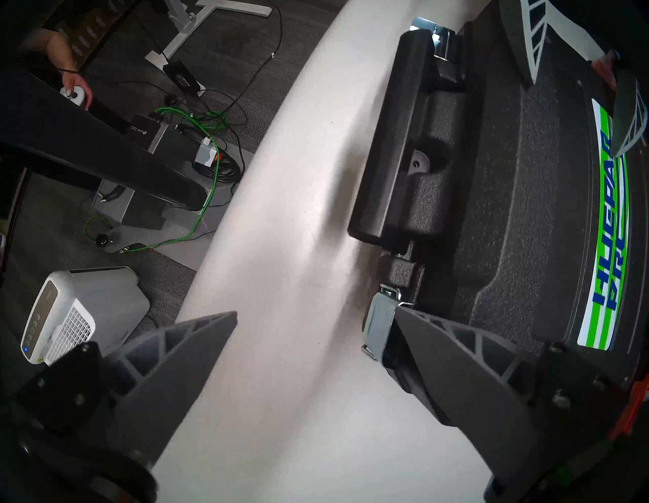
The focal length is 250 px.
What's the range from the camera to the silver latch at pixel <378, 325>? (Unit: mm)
127mm
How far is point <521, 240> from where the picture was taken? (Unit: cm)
9.1cm
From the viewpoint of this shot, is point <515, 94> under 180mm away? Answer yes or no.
yes
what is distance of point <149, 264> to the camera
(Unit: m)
1.028m
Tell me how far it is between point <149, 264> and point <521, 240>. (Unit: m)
1.259m
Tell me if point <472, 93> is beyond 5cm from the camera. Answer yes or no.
yes
